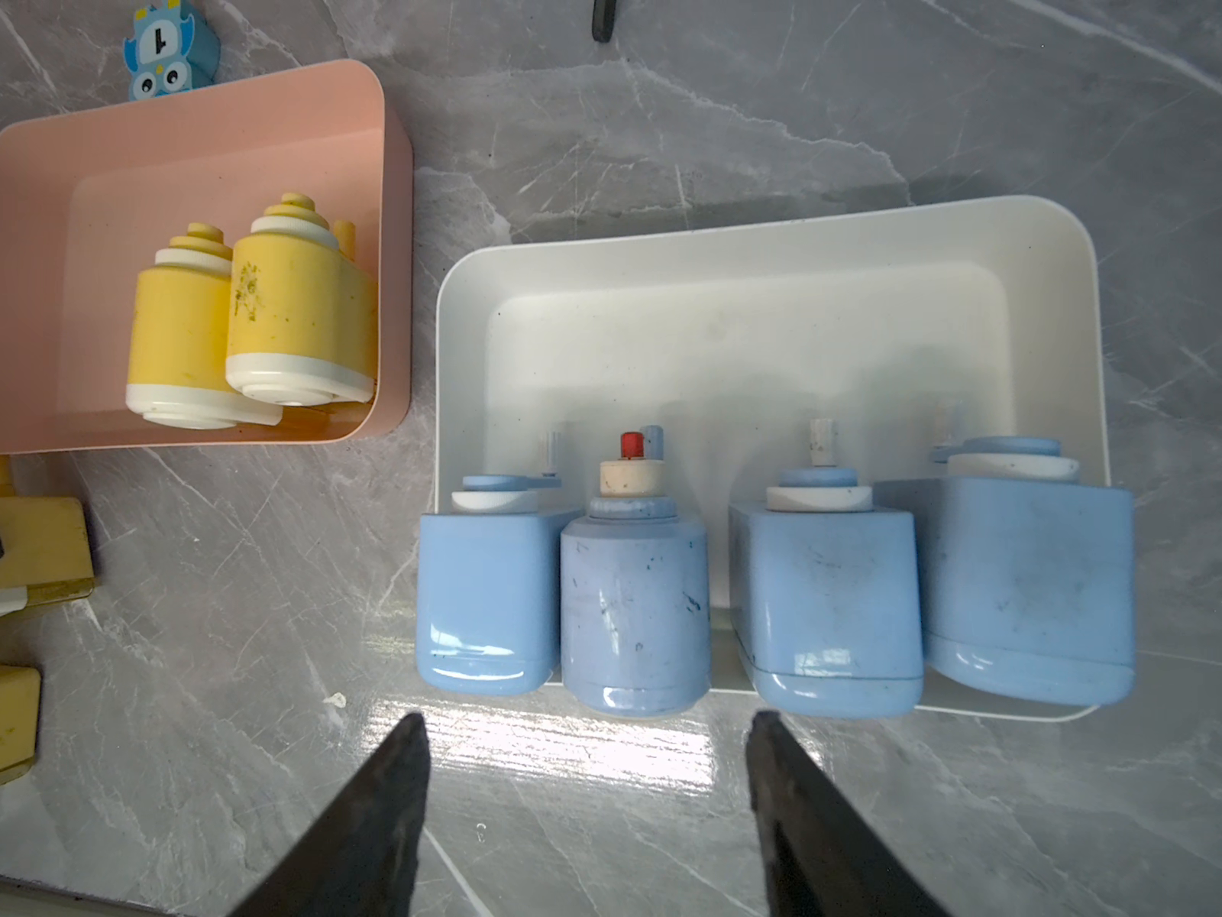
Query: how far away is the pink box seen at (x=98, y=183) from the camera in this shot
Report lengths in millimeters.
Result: 344
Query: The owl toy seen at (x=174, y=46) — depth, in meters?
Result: 0.319
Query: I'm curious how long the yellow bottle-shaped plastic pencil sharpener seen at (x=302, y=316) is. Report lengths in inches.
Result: 3.5
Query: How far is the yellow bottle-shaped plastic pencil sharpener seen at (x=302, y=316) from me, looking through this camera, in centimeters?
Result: 21.6
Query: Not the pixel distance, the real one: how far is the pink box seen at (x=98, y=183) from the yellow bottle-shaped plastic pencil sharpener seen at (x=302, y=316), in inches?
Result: 10.6
